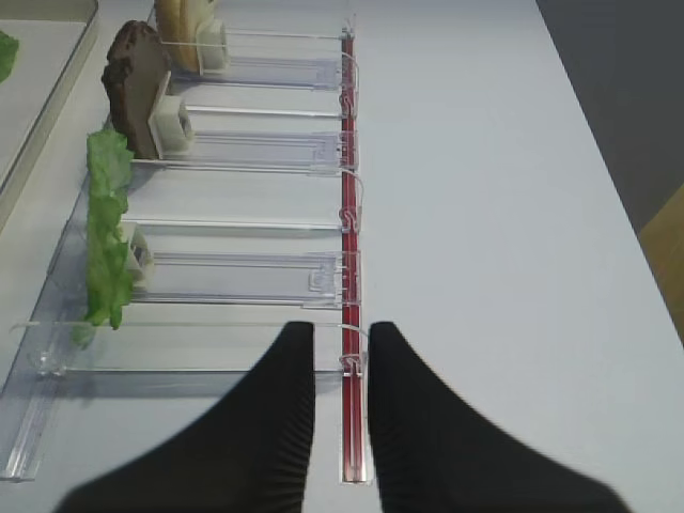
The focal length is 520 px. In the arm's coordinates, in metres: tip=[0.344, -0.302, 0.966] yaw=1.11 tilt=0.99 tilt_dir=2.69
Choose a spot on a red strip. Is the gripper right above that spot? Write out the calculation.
Red strip: pixel (346, 214)
Spot straight below the gripper: (346, 488)
Offset right in the image ≈ 0.001 m
Offset up in the image ≈ 0.178 m
Image right, in the arm's axes = (cos(yaw), sin(yaw)) = (cos(1.11), sin(1.11)) = (0.445, 0.896)
Image up, in the arm's axes = (-sin(yaw), cos(yaw)) = (-0.896, 0.445)
Move = offset right × image right + offset up × image up = 0.001 × (0.445, 0.896) + 0.178 × (-0.896, 0.445) = (-0.159, 0.080) m
New position = tip + move = (0.344, -0.302) + (-0.159, 0.080) = (0.185, -0.222) m
Length of the move = √((-0.159)² + 0.080²) = 0.178 m
Lined up (within 0.02 m)? 0.178 ≥ 0.02, so no
